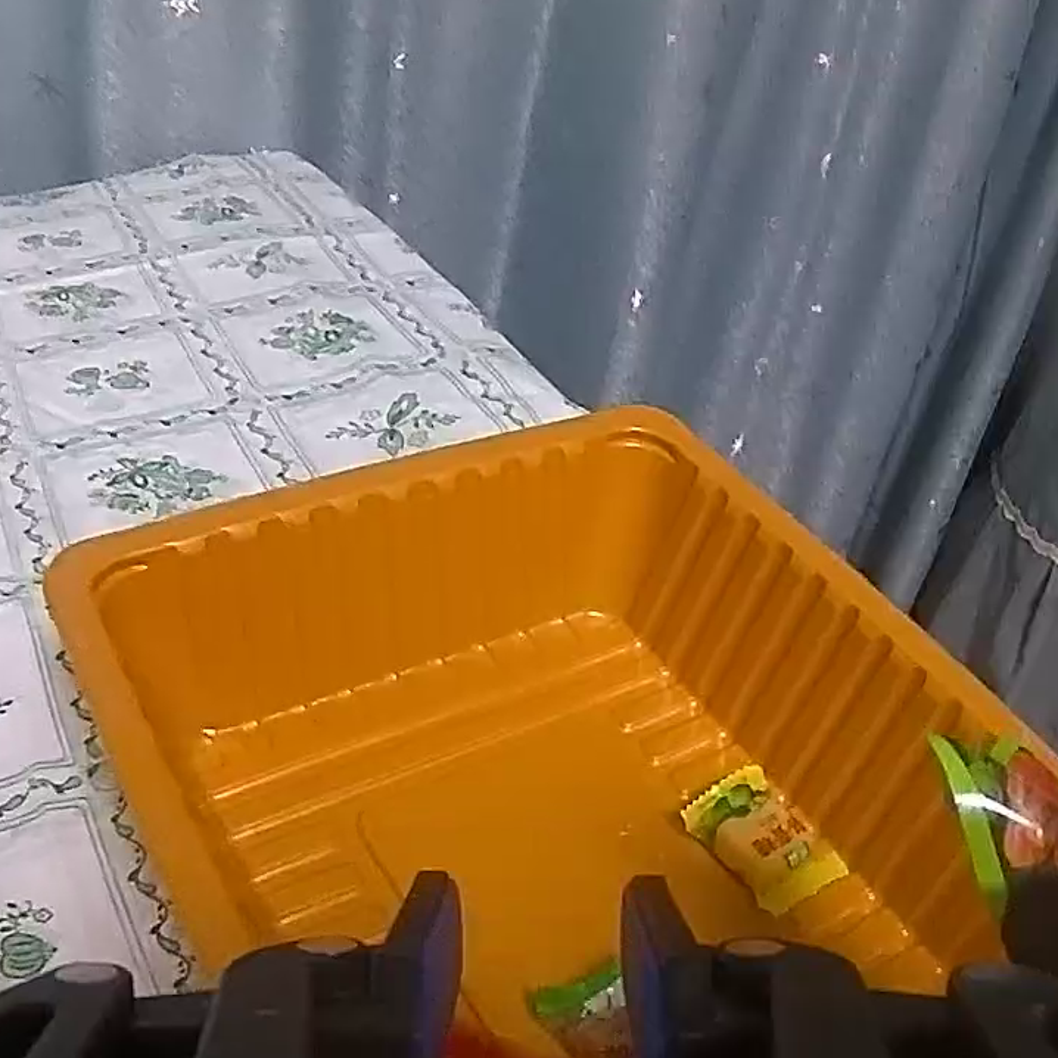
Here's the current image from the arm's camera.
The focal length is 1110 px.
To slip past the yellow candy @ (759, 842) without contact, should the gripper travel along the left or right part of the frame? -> left
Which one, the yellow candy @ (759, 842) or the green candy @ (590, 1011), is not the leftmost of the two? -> the yellow candy
